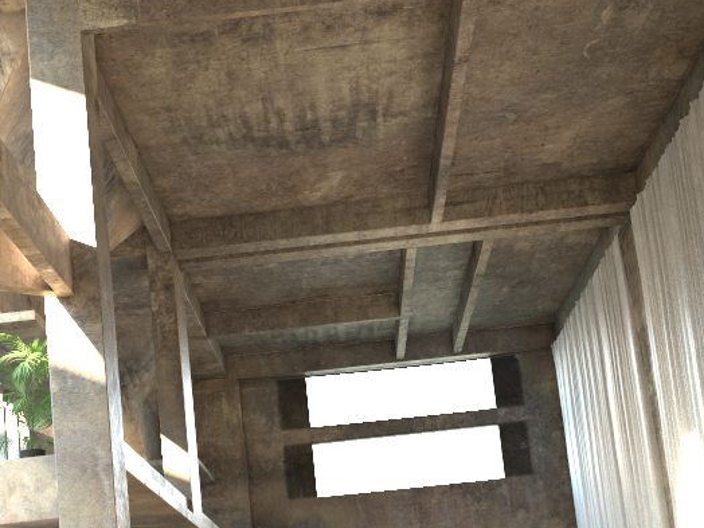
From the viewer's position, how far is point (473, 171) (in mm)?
20470

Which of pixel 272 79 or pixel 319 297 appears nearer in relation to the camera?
pixel 272 79

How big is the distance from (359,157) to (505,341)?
37.8 ft

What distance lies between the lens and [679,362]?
61.1 ft

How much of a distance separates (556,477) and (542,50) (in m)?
14.7

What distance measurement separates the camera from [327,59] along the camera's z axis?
54.0 feet

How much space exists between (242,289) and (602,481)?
8.58 metres

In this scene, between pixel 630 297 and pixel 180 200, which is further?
pixel 630 297

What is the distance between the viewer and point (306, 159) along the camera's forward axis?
19.3 m

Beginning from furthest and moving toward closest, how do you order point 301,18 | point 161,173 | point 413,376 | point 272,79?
point 413,376
point 161,173
point 272,79
point 301,18

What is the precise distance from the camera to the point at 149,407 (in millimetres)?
27811

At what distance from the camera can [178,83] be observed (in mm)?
16604

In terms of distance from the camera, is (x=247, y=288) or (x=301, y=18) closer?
(x=301, y=18)

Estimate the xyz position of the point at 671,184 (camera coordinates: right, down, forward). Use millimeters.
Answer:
(4827, -1155, 18550)

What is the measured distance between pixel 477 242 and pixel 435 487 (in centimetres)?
825

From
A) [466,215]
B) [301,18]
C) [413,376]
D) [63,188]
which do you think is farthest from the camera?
[413,376]

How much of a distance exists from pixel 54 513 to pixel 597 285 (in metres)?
14.2

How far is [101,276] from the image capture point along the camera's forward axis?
13189 millimetres

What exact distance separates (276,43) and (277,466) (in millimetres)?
15335

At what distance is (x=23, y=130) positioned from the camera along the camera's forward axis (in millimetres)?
15681

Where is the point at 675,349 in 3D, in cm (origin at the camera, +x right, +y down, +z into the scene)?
(506, 135, 1869)

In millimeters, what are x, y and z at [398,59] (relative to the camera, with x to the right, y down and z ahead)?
(614, -2680, 16666)

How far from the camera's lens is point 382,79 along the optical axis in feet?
56.2
